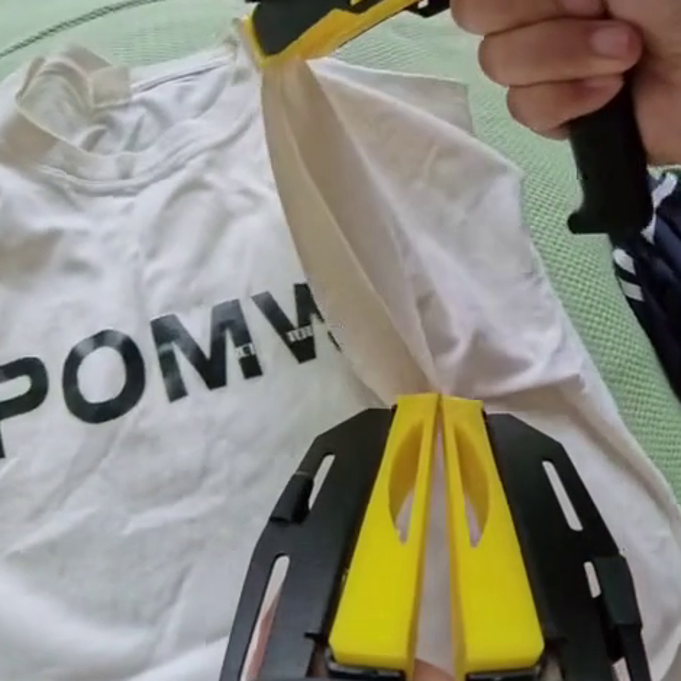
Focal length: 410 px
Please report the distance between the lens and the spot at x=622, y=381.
About 248 millimeters

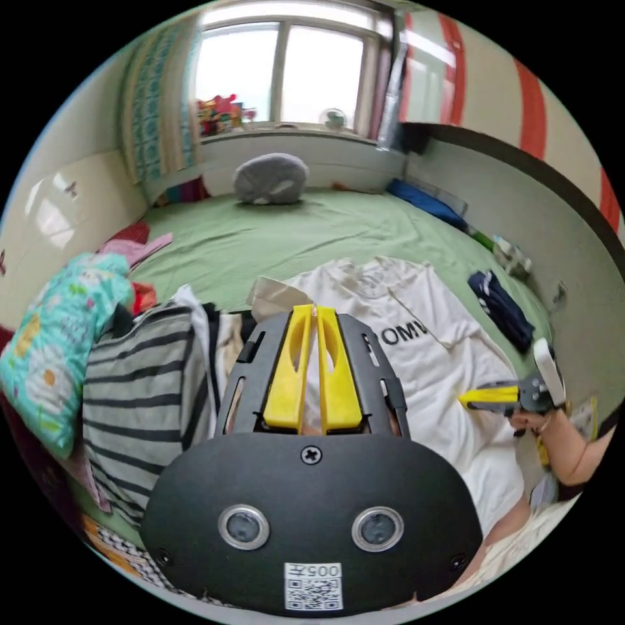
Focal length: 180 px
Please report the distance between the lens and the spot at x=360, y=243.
About 599 millimeters

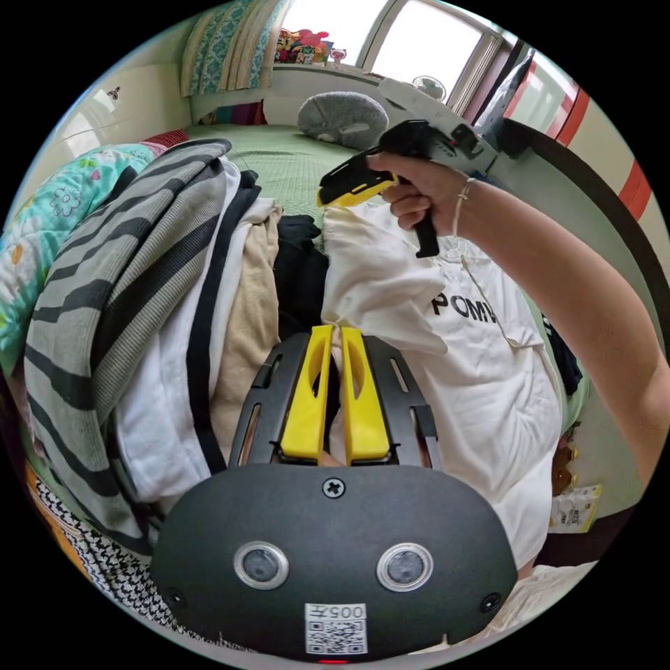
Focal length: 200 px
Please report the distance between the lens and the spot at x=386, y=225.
About 299 millimeters

